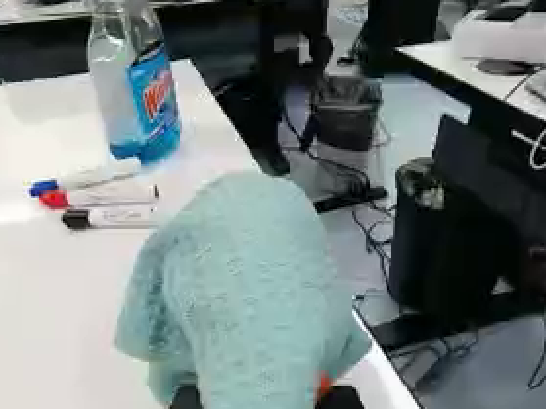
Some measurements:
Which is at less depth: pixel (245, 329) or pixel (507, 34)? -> Pixel (245, 329).
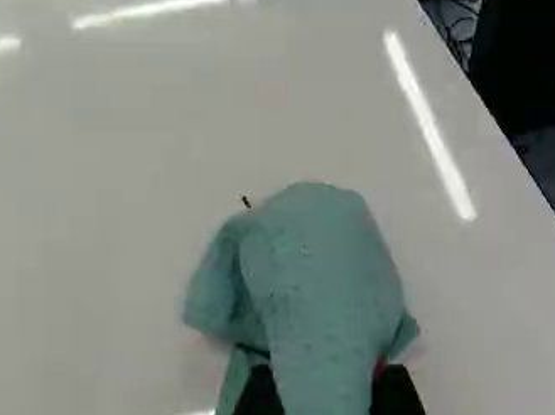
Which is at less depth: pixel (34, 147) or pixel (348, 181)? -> Pixel (348, 181).
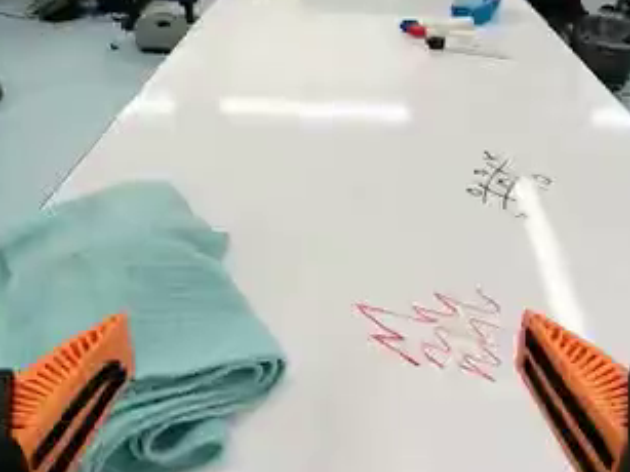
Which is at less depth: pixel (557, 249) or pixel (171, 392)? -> Pixel (171, 392).
